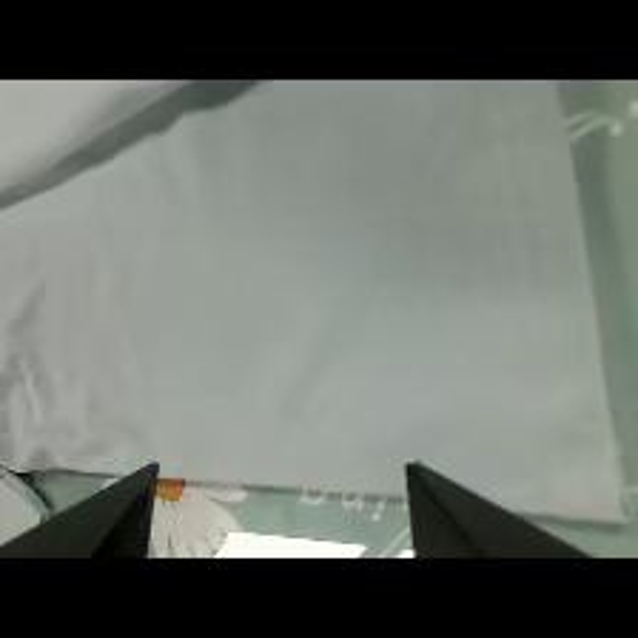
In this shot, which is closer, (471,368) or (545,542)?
(545,542)

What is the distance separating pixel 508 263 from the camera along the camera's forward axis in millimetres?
225

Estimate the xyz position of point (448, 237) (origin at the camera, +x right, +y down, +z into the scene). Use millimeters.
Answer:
(62, -42, 235)

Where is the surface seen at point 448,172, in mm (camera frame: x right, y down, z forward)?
(60, -64, 229)

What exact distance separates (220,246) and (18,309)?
0.586 feet

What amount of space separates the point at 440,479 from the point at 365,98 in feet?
0.465

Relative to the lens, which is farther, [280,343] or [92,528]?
[280,343]

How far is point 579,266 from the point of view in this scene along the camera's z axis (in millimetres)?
212

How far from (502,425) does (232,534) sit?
0.168m

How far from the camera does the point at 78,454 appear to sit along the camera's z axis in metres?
0.419

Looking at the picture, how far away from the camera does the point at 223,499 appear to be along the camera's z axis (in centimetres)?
34.6

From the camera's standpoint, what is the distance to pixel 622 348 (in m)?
0.210

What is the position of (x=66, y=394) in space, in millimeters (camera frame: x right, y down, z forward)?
(-131, 25, 408)

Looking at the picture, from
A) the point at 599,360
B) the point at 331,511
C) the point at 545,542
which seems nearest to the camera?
the point at 545,542

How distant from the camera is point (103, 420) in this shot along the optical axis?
15.42 inches

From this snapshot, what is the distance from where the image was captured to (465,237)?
9.10 inches

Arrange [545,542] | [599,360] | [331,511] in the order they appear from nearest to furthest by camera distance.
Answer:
[545,542]
[599,360]
[331,511]

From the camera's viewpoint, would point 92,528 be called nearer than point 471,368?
Yes

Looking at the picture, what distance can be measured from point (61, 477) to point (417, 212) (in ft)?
1.028

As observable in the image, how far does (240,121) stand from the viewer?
10.77 inches

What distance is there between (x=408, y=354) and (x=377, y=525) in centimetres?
8.3

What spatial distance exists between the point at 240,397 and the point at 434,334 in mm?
109

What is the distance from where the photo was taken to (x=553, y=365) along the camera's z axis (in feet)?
0.737
